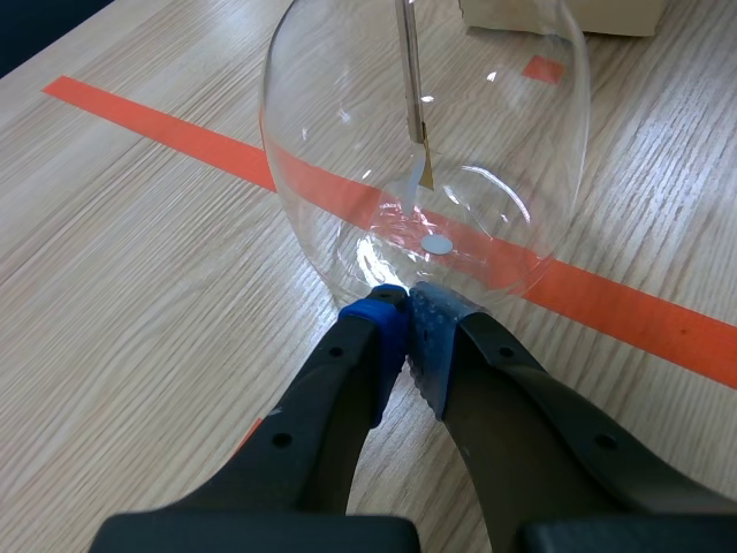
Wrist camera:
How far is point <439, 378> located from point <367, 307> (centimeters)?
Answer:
The distance is about 2.4 centimeters.
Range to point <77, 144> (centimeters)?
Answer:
It's roughly 27.2 centimeters from the lens.
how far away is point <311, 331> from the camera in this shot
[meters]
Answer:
It's about 0.167 meters away.
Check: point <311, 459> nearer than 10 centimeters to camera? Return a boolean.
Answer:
True
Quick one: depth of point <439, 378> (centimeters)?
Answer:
It's roughly 11.0 centimeters from the lens.
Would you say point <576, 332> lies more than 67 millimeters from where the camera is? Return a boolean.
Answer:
True
